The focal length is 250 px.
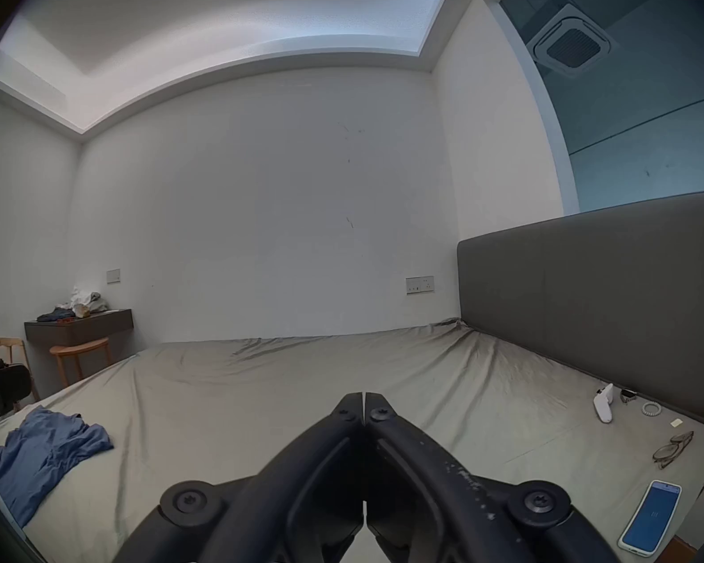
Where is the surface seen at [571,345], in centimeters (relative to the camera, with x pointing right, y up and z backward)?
(72.1, -21.1, -60.4)

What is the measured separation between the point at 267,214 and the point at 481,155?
1.272 metres

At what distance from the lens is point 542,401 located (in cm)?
48.9

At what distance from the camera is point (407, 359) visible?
98.3cm

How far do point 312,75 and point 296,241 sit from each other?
4.151 ft

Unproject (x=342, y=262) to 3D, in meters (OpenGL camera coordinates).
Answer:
(-0.057, 0.112, -1.480)

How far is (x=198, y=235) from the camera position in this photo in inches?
56.02

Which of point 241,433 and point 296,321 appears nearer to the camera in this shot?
point 241,433

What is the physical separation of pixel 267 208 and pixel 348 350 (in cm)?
96.0

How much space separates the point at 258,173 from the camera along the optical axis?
4.724 feet

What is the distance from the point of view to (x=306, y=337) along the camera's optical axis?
4.728 ft

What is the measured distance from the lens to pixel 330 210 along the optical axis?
1470 millimetres

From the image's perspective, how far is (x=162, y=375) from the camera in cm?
86.9

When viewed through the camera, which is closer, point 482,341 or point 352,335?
point 482,341

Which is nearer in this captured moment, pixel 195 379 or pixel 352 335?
pixel 195 379

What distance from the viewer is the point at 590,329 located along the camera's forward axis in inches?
20.79

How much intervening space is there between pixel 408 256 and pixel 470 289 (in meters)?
0.418

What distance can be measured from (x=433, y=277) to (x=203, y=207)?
1541 millimetres

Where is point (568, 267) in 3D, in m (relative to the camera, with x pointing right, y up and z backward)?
(0.701, 0.050, -0.620)

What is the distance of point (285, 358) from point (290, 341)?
0.307 meters

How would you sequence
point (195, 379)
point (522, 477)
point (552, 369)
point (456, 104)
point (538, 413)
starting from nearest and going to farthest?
1. point (522, 477)
2. point (538, 413)
3. point (552, 369)
4. point (195, 379)
5. point (456, 104)

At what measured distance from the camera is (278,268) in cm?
145.9

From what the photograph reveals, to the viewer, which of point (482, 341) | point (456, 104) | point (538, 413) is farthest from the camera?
point (456, 104)
